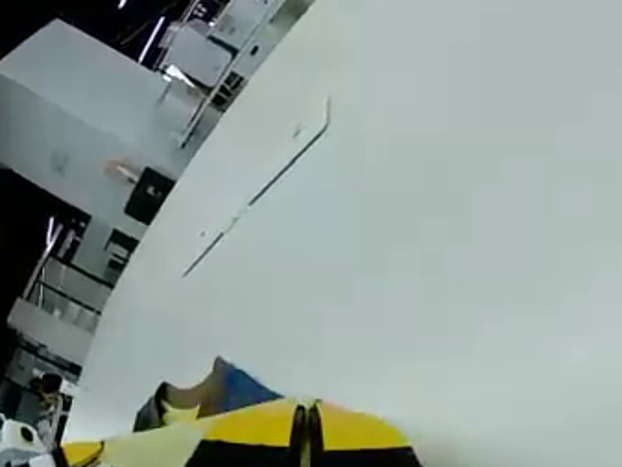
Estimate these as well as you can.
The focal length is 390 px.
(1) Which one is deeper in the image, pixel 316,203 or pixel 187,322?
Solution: pixel 187,322
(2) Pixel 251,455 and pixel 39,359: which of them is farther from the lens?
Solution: pixel 39,359
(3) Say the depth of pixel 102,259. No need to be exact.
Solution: 18 feet
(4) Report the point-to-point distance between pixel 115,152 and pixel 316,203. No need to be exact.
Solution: 9 feet
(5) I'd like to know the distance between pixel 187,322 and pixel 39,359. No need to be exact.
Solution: 20 feet
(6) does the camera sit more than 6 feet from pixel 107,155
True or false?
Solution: true
